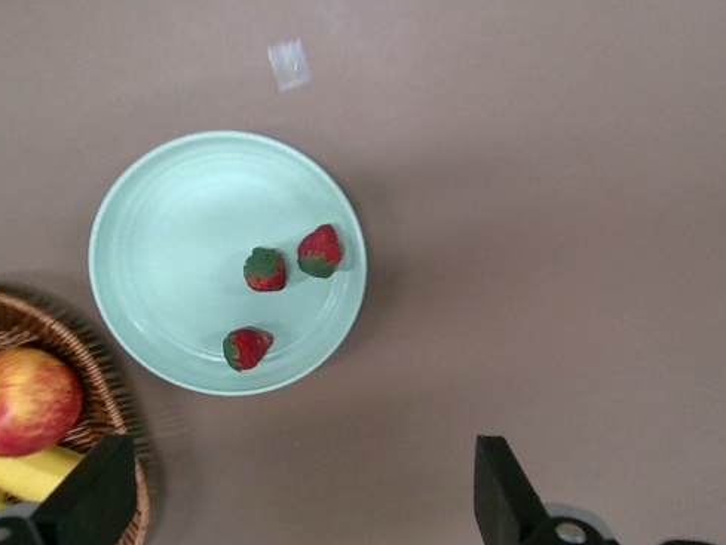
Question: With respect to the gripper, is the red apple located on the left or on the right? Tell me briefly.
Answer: Hmm, left.

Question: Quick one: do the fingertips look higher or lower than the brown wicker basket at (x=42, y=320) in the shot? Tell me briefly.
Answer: The fingertips are lower in the shot.

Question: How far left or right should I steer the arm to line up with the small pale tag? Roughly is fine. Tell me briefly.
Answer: 0.03 meters to the left or so.

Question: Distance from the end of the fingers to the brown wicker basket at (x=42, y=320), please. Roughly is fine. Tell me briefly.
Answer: About 0.32 meters from the brown wicker basket.

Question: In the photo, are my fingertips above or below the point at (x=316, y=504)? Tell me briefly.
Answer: The fingertips appear above the point at (x=316, y=504) in the photo.

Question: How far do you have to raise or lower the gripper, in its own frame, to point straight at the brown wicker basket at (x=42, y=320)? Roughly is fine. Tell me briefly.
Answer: Shift 0.02 meters down.

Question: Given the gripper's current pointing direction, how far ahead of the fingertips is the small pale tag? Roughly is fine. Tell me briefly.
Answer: The small pale tag: 0.26 meters.

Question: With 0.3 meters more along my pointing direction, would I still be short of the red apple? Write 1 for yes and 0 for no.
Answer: 0

